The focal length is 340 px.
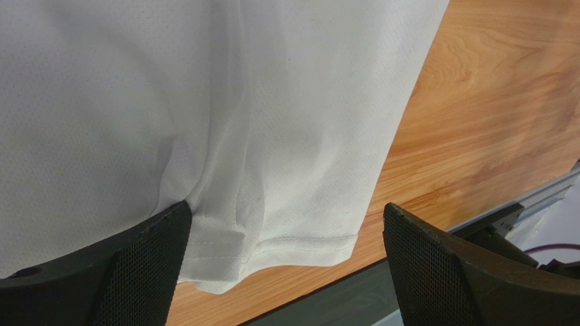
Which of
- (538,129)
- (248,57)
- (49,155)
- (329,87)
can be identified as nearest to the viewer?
(49,155)

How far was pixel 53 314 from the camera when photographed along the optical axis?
62mm

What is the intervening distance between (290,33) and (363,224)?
0.162 m

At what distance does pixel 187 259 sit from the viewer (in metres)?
0.169

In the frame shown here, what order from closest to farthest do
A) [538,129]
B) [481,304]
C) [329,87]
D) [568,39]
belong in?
1. [481,304]
2. [329,87]
3. [568,39]
4. [538,129]

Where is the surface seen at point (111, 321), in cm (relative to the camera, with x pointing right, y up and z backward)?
(-4.5, -4.0, -8.3)

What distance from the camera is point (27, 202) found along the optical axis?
4.47 inches

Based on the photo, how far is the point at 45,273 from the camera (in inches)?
2.79

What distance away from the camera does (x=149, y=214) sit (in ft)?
0.470

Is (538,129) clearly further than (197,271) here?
Yes

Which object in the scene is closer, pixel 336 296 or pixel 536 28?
pixel 536 28

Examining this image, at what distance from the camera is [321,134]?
0.558 ft

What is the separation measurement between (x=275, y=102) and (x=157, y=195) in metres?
0.064

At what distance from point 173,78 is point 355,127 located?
99 millimetres

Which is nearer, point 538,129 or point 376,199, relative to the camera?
point 376,199

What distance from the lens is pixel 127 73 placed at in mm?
109

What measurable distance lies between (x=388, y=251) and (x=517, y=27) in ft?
0.601

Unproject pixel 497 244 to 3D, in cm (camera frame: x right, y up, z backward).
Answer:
(23.1, -9.0, -37.3)

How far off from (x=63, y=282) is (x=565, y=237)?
75.8 centimetres

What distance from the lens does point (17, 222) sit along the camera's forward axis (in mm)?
115

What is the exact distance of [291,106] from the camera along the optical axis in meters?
0.153

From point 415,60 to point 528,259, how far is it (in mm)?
299

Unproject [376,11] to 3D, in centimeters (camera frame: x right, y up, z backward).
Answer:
(3.8, 6.6, -14.8)
